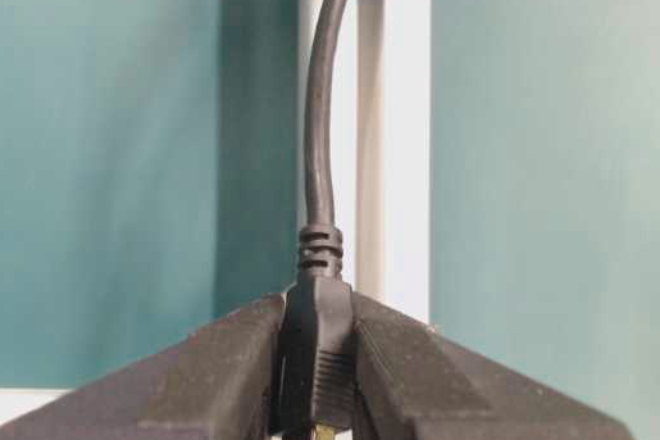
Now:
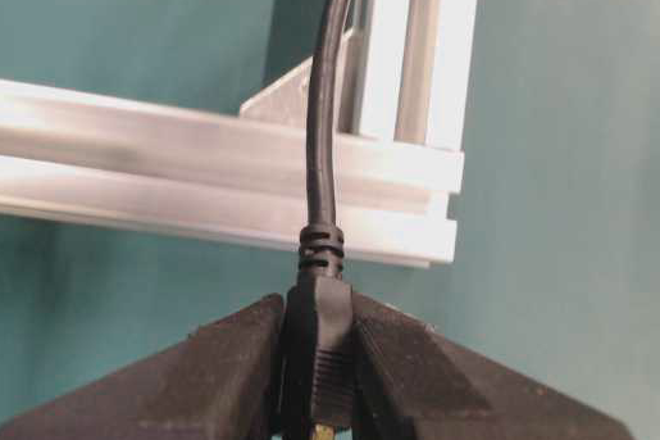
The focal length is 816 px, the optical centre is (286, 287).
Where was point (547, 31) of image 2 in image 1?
[519, 229]
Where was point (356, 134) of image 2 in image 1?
hidden
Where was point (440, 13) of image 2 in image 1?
[390, 259]
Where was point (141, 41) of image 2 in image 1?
[80, 305]
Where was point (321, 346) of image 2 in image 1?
moved
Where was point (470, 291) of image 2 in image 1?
out of view
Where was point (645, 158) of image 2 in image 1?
[641, 353]
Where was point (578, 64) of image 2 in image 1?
[557, 261]
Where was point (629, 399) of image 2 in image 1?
out of view
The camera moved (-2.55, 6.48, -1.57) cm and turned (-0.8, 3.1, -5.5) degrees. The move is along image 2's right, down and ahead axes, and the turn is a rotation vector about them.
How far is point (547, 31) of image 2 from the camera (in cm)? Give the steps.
Match in image 1: (519, 229)
Lens distortion: small
Without the rotation = (519, 229) rotated by (0.8, -3.1, 5.5) degrees = (477, 239)
Shift in y = 239 - 31 = 208 px
Pixels from centre = 239 - 287 = -48 px
Depth = (focal length × move down - pixels from centre × move ahead) / shift = (816 × 6.48 - (-48) × (-1.57)) / 208 = (5287.68 - 75.36) / 208 = 5212.32 / 208 = 25.1 cm
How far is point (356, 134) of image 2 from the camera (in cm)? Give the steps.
Match in image 1: hidden, so can't triangulate
Estimated depth ≈ 21.3 cm
